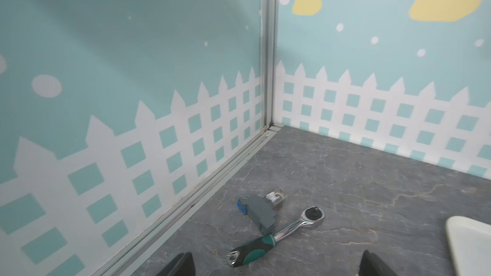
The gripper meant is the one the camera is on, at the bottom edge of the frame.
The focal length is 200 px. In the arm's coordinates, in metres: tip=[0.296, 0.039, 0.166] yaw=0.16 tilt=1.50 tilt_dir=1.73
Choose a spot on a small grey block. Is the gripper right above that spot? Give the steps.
Small grey block: pixel (258, 212)
Going straight down, the gripper lands: below the picture
Error right in the picture ~ -0.016 m
Error up in the picture ~ 0.156 m
Picture right, in the arm's axes = (cos(yaw), sin(yaw)) = (cos(0.16), sin(0.16)) = (0.987, 0.159)
Picture up, in the arm's axes = (-sin(yaw), cos(yaw)) = (-0.159, 0.987)
Move = error right * picture right + error up * picture up = -0.016 * (0.987, 0.159) + 0.156 * (-0.159, 0.987) = (-0.041, 0.151) m
New position = tip + move = (0.296, 0.039) + (-0.041, 0.151) = (0.255, 0.190) m
Length of the move = sqrt((-0.041)**2 + 0.151**2) = 0.156 m
Lined up (within 0.02 m)? 0.156 >= 0.02, so no
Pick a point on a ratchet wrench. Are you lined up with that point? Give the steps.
Ratchet wrench: pixel (277, 235)
Going straight down, the gripper lands: below the picture
Error right in the picture ~ 0.012 m
Error up in the picture ~ 0.128 m
Picture right, in the arm's axes = (cos(yaw), sin(yaw)) = (cos(0.16), sin(0.16)) = (0.987, 0.159)
Picture up, in the arm's axes = (-sin(yaw), cos(yaw)) = (-0.159, 0.987)
Move = error right * picture right + error up * picture up = 0.012 * (0.987, 0.159) + 0.128 * (-0.159, 0.987) = (-0.009, 0.128) m
New position = tip + move = (0.296, 0.039) + (-0.009, 0.128) = (0.287, 0.167) m
Length of the move = sqrt((-0.009)**2 + 0.128**2) = 0.128 m
Lined up (within 0.02 m)? 0.128 >= 0.02, so no
